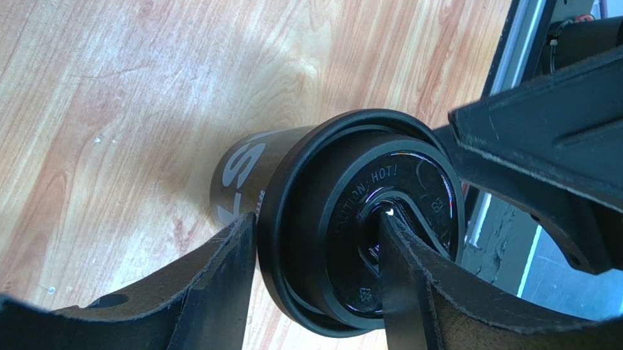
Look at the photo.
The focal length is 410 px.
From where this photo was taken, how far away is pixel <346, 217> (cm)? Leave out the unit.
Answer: 13.2
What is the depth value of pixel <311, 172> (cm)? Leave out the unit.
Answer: 13.5
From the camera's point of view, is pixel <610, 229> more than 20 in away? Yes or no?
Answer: No.
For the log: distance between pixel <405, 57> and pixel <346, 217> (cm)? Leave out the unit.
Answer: 19.4
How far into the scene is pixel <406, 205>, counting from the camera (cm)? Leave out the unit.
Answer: 14.6
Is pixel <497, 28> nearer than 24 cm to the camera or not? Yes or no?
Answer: No.
